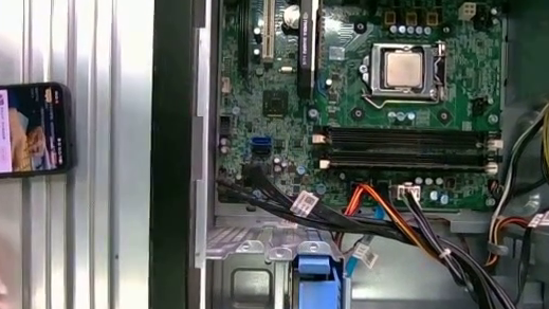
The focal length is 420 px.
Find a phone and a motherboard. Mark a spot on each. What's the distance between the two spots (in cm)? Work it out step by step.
Phone: at (15, 126), depth ≈ 36.2 cm
Motherboard: at (363, 36), depth ≈ 36.0 cm
Gap in the image plane ≈ 31.2 cm
Depth gap = 36.2 - 36.0 = 0.2 cm
Distance = √(gap in the image plane² + depth gap²) = √(31.2² + 0.2²) = 31.2 cm
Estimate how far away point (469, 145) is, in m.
0.358
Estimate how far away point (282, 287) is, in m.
0.226
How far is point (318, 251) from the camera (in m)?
0.225
